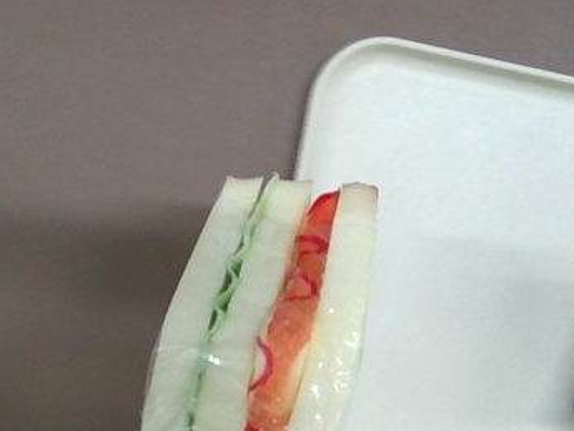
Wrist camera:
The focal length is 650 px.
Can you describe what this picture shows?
A wrapped sandwich with layers of white bread and green and red-orange fillings, in front of a white tray on a brownish-grey surface.

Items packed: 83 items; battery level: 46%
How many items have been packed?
83 items

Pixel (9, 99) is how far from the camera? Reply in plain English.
The depth is 13.0 inches.

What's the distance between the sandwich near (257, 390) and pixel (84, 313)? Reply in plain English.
Approximately 7.8 inches.

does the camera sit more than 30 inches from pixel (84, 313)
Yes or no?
no

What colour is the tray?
White

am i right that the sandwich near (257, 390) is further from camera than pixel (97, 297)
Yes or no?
no

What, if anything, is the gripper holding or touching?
No gripper can be seen in the photo, so nothing is visibly being held.

